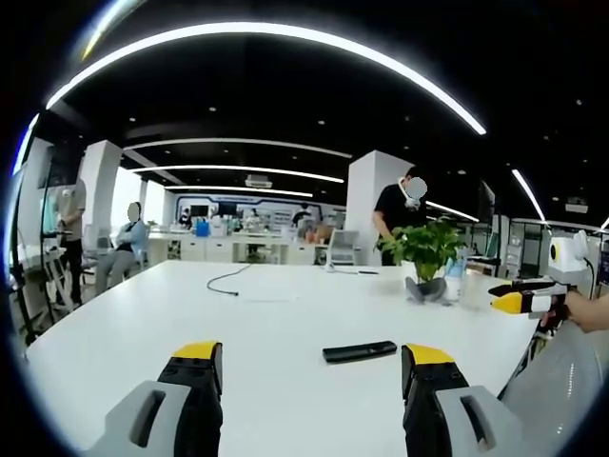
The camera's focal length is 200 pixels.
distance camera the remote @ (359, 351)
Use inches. about 13.3 in
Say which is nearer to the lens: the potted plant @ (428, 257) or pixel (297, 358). pixel (297, 358)
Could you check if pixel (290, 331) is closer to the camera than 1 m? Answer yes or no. yes
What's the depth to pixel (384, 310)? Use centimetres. about 57.6 cm
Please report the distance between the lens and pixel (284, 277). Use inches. about 36.1 in
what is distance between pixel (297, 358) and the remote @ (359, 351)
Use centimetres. about 11.7 cm
